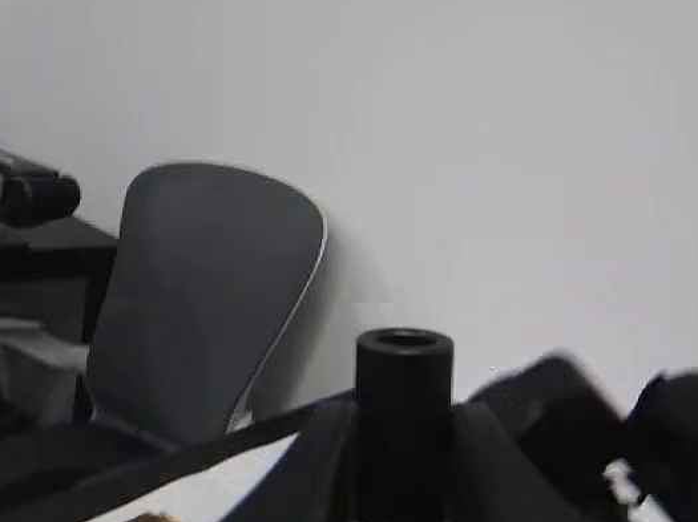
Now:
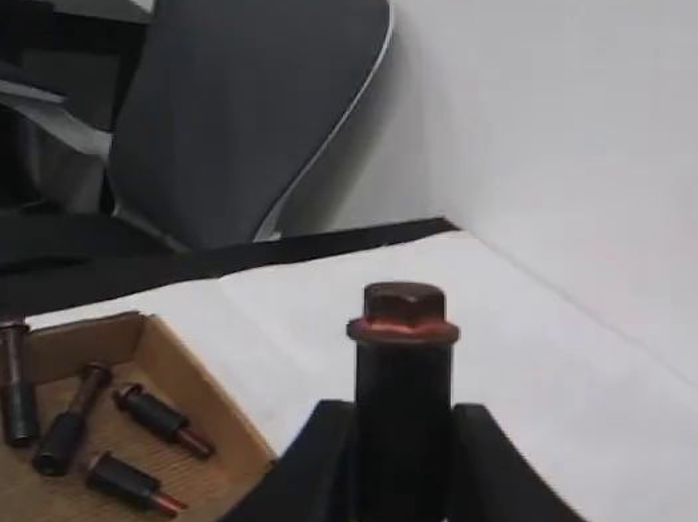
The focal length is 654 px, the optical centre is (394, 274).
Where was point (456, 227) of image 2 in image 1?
hidden
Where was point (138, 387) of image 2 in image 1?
out of view
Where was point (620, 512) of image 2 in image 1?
out of view
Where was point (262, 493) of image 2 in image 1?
on the gripper
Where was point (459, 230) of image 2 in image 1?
hidden
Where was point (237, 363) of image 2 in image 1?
out of view
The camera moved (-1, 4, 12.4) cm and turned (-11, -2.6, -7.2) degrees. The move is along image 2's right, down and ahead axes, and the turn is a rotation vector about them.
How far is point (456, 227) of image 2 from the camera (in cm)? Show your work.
In image 1: hidden, so can't triangulate
Estimated depth: about 86.5 cm
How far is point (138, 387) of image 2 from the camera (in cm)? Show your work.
In image 1: out of view, so can't triangulate
Estimated depth: about 42.9 cm
